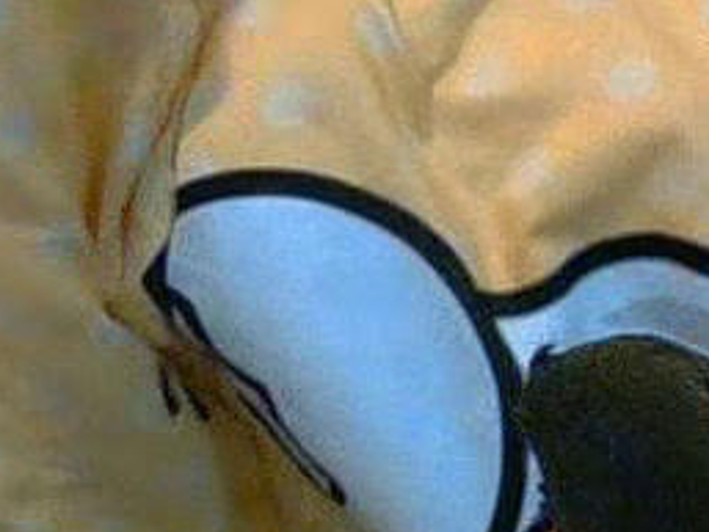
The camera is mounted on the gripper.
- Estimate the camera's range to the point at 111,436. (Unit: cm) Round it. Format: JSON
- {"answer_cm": 30}
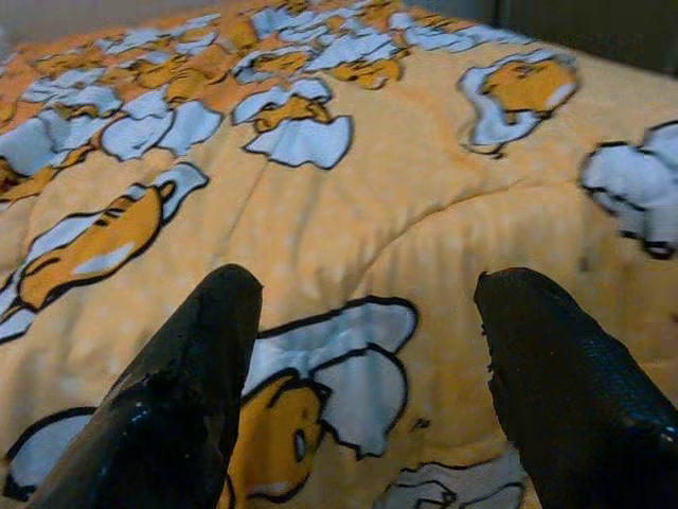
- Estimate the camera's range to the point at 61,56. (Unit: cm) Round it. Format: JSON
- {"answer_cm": 103}
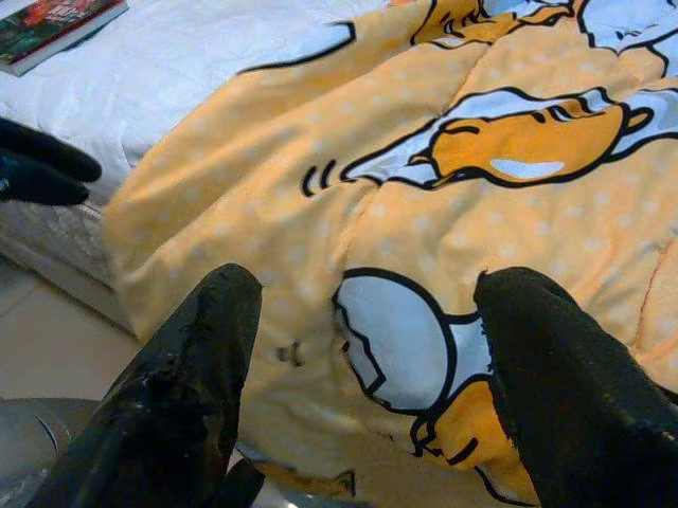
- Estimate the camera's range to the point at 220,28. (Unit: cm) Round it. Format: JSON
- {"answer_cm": 61}
